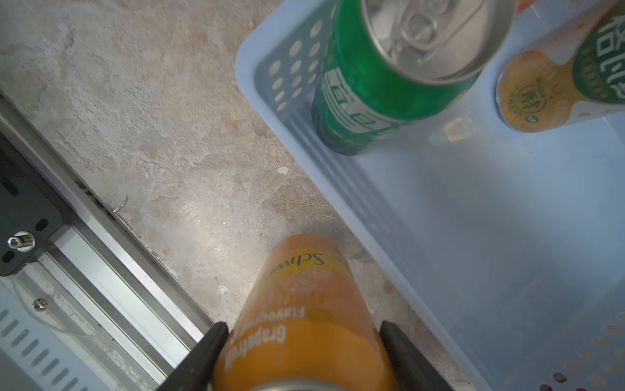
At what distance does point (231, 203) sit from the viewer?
0.621ft

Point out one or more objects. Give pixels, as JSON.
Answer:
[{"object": "yellow-orange can", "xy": [304, 291]}]

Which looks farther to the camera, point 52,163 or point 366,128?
point 52,163

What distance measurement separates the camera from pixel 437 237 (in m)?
0.199

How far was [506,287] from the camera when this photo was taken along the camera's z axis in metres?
0.204

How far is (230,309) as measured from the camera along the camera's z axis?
19.5 cm

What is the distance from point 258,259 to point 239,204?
0.157 feet

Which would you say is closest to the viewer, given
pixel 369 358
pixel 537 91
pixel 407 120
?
pixel 369 358

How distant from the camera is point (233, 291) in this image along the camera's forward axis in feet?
0.637

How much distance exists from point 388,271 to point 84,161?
24.7 centimetres

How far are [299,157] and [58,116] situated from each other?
0.713 ft

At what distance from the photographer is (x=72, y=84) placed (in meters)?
0.179

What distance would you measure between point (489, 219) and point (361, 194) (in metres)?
0.121

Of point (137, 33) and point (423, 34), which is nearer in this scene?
point (423, 34)

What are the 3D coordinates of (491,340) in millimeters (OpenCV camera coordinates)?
(177, 117, 206)

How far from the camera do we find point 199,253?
191mm

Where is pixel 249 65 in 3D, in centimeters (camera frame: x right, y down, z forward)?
(-2.6, -6.1, 10.3)

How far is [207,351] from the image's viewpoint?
0.234 feet
